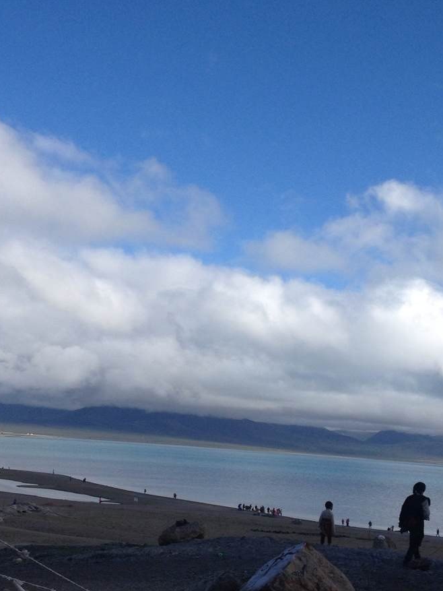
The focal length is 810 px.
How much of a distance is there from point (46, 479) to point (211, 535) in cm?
4355

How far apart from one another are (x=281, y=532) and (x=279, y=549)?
1696cm

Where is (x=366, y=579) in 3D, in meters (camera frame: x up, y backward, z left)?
(-6.18, -17.38, -3.14)

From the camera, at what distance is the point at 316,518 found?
55.4 m

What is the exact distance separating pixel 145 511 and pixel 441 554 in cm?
2056

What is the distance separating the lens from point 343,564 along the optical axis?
18.8 metres

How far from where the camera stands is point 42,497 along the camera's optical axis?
53.1 meters

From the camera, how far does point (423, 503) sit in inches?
746

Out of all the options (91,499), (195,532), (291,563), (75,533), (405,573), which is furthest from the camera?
(91,499)

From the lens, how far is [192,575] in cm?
1772

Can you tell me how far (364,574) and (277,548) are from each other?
3.06m

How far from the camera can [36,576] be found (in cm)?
1774

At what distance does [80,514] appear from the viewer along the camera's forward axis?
42.0 m

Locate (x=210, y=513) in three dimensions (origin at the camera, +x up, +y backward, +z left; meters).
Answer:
(-13.42, -49.23, 0.68)

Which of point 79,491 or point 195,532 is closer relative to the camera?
point 195,532

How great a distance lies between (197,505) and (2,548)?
35.2m

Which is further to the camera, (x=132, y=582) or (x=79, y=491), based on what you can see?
(x=79, y=491)

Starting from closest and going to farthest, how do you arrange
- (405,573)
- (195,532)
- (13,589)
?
1. (13,589)
2. (405,573)
3. (195,532)

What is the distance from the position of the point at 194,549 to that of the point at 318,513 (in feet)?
141

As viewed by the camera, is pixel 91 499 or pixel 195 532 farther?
pixel 91 499

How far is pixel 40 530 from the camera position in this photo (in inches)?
1310

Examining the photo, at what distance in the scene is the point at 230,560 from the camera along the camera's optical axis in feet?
63.2

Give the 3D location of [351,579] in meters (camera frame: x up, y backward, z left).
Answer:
(-6.12, -17.19, -2.78)
